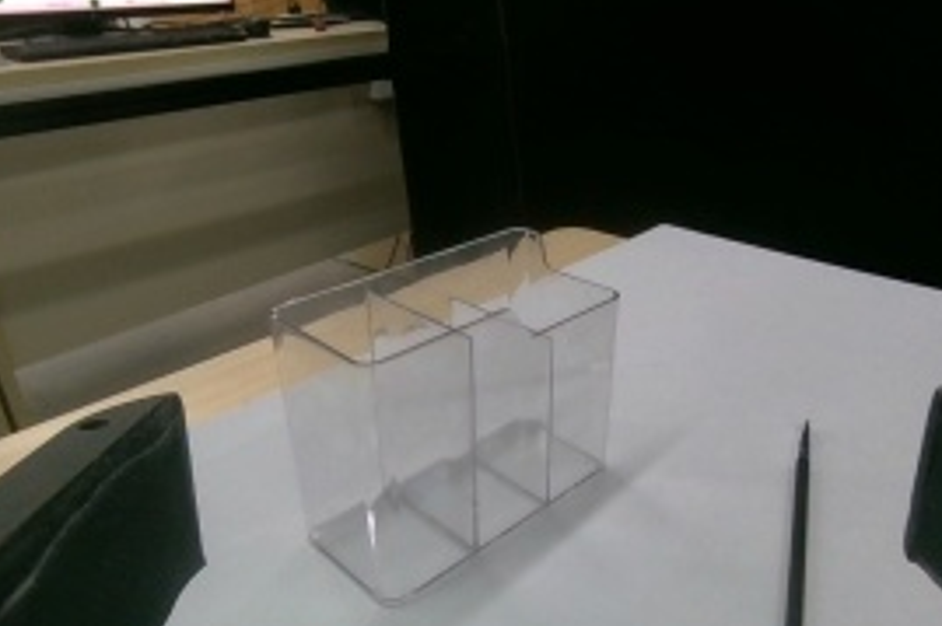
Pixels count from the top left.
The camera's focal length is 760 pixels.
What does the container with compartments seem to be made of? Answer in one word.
Plastic

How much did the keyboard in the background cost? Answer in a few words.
Can't tell from the photo.

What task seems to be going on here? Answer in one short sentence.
The gripper may be about to put the thin black stick-like object into the clear holder.

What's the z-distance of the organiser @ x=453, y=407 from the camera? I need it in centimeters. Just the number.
25.9

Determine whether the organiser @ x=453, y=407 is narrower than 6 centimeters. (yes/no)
No.

